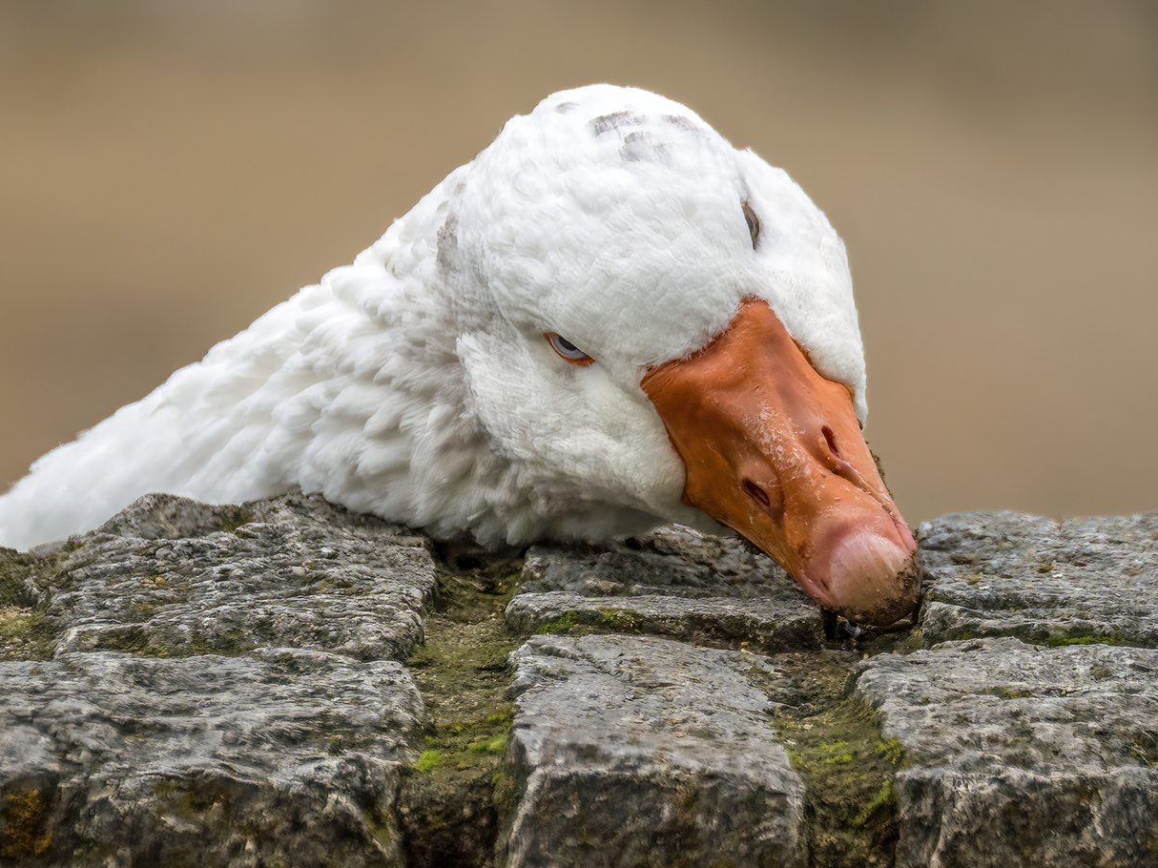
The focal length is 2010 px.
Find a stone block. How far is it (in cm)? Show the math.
Position in the image: (243, 581)
Edges: (58, 581), (432, 581)
Size in the image = 432 − 58 = 374 px
True size ≈ 9.5 cm
Distance from the camera = focal length × true size / size in the image = 2010 × 9.5 / 374 = 51.1 cm
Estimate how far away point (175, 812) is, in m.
0.397
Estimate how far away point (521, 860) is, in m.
0.401
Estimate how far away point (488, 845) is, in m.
0.414
